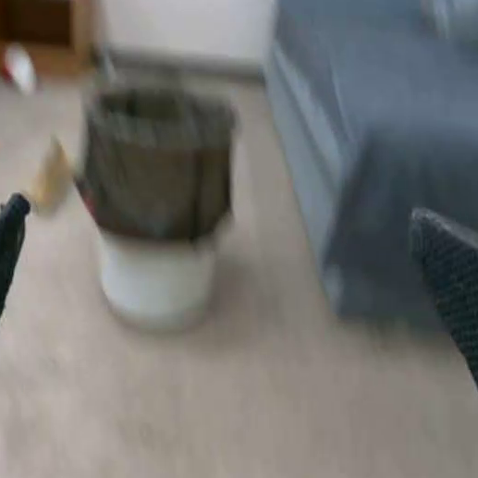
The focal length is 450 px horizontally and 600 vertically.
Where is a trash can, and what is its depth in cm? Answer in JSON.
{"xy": [154, 181], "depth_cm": 62.9}
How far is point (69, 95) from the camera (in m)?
1.640
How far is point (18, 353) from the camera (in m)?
0.641
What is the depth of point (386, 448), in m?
0.570
